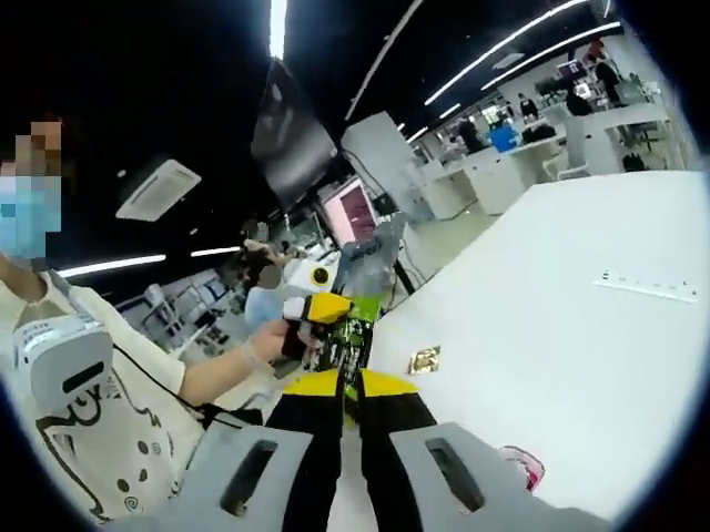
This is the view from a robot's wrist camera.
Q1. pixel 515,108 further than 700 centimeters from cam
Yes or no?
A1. No.

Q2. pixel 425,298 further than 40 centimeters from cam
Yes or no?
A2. Yes.

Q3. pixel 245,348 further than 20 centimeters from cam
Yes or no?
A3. Yes.

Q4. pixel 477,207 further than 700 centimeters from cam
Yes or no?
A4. No.

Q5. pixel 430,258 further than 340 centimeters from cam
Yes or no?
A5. No.

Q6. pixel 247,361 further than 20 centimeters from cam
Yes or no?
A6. Yes.

